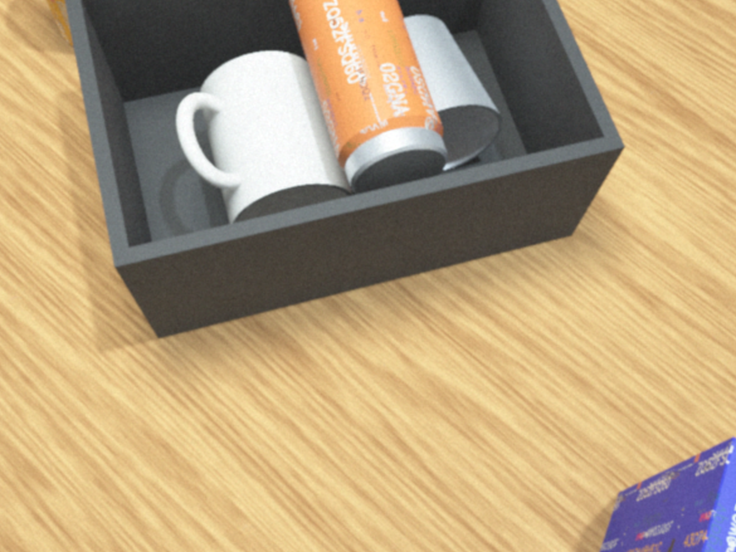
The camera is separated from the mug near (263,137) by 52 centimeters.
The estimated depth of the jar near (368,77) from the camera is 48 centimeters.
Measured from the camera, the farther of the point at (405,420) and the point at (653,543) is the point at (405,420).
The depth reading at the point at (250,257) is 48 centimeters.
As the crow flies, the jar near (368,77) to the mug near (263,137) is 8 centimeters.
